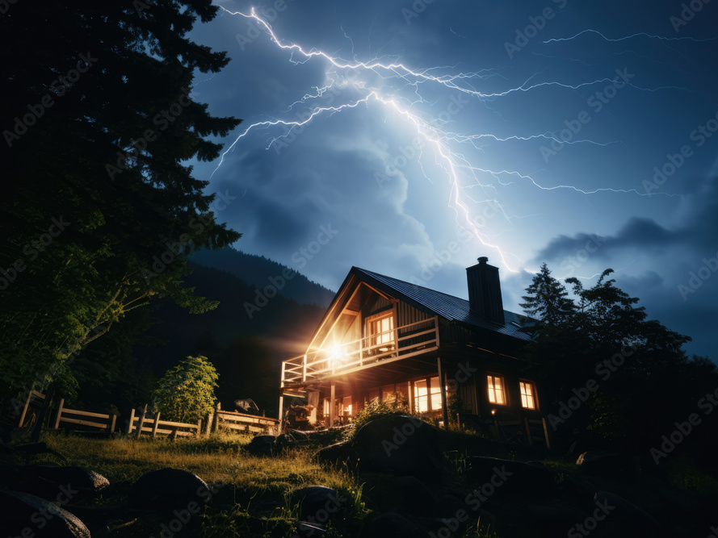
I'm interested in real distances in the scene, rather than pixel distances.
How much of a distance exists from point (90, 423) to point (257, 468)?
430 inches

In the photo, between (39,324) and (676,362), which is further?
(676,362)

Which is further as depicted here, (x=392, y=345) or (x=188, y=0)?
(x=392, y=345)

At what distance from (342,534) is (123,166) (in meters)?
7.12

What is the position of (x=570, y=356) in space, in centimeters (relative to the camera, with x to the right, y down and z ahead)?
(738, 307, 1475)

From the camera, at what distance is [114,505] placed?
23.6ft

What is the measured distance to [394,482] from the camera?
9.44 m

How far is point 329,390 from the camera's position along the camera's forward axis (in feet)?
84.8

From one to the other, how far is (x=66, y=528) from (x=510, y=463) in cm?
932

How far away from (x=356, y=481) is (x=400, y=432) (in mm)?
2046

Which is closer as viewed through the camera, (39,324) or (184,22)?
(184,22)

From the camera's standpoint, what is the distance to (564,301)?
24.6 m

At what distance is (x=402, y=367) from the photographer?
20969 millimetres

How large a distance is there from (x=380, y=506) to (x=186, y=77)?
1021 cm

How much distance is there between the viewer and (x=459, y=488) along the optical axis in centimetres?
1032

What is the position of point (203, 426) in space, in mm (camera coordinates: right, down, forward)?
(-7013, 7142, 19431)

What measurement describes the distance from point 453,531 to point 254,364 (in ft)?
128

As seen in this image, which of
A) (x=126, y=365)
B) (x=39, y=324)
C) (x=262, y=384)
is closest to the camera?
(x=39, y=324)

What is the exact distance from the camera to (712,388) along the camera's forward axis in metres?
13.7

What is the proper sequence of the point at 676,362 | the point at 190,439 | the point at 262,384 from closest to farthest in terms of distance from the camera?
1. the point at 676,362
2. the point at 190,439
3. the point at 262,384

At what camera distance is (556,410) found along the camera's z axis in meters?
19.3

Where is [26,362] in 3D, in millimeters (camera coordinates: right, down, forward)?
(-6660, 1880, 8646)

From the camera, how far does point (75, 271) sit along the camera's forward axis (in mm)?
9894
